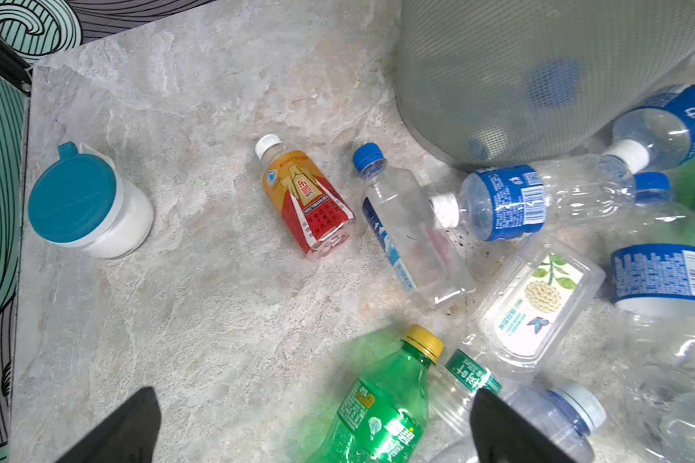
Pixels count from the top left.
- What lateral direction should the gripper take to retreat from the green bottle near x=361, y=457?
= left
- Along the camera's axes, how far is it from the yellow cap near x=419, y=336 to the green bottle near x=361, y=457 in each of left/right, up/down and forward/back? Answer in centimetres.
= left: 5.3, down: 6.8, back: 3.5
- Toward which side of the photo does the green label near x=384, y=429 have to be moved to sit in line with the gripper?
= left
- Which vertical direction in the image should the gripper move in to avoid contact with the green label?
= up
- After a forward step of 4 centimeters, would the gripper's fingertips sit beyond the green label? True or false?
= false
